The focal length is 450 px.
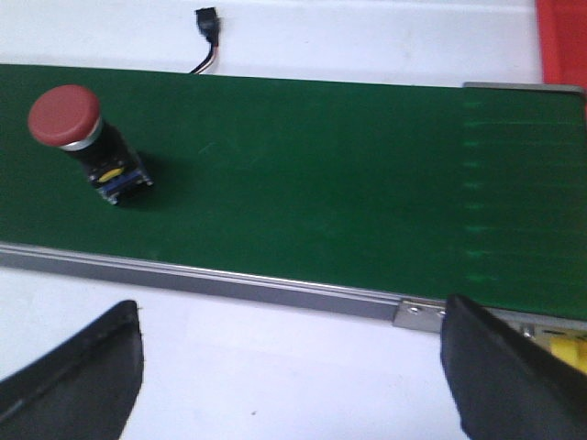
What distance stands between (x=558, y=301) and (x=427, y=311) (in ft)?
0.221

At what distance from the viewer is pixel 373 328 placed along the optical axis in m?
0.316

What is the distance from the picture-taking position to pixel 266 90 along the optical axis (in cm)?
32.3

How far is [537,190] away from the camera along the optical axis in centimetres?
27.2

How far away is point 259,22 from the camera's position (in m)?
0.449

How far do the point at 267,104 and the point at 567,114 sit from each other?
19.5cm

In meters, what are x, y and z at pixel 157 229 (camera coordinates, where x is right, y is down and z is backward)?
(-0.085, 0.013, -0.288)

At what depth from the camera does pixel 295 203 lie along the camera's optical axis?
28.5 cm

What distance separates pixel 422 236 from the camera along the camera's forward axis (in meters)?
0.267

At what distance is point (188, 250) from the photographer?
0.280 meters

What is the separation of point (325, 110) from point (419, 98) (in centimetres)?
6.4

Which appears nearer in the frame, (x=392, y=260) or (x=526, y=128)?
(x=392, y=260)

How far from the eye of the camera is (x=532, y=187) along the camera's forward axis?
0.894 feet

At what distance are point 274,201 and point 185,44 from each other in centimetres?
24.2

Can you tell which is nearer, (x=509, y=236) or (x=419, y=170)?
(x=509, y=236)

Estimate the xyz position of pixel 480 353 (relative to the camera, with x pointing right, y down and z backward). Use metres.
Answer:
(0.040, 0.030, -0.095)

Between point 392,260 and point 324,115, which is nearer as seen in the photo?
point 392,260

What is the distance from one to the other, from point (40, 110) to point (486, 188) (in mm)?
252

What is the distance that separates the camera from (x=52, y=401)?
74mm

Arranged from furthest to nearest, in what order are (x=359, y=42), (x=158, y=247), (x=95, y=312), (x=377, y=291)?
(x=359, y=42) → (x=95, y=312) → (x=158, y=247) → (x=377, y=291)

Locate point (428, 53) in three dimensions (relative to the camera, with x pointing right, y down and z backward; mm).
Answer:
(124, -140, -410)

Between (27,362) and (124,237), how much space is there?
13.6 centimetres

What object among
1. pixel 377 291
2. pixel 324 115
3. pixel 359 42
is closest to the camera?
pixel 377 291
